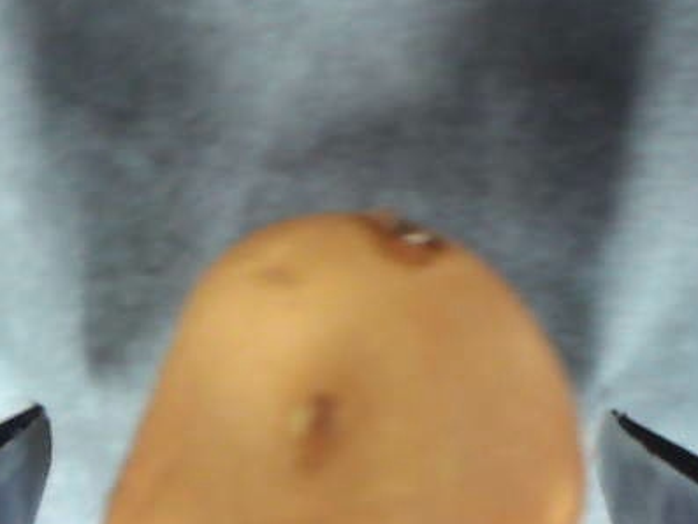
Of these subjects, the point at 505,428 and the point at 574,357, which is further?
the point at 574,357

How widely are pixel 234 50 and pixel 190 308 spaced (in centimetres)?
4.0

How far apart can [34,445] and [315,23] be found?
76 mm

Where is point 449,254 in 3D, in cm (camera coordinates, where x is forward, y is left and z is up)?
(11.5, -1.4, 0.1)

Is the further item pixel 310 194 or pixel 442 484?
pixel 310 194

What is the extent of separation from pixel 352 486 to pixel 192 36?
7.1cm

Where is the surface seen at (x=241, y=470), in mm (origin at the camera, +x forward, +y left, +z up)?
(99, 13, -26)

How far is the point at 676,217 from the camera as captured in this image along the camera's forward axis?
129mm

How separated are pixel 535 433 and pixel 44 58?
0.093m

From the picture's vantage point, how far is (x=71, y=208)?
0.135m

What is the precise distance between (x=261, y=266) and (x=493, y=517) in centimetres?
4.5

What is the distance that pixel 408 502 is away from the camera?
95 millimetres

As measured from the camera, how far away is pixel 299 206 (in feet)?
0.434

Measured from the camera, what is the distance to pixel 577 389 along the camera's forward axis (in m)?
0.143

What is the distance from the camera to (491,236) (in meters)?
0.132

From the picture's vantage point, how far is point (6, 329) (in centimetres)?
14.6

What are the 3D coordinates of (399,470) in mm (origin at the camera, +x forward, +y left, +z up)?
(97, -6, -25)

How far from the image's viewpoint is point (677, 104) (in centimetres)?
12.2

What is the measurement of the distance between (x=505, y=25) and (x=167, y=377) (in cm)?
7.2

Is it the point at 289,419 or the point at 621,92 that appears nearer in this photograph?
the point at 289,419

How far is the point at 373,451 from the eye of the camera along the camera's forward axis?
0.320 ft
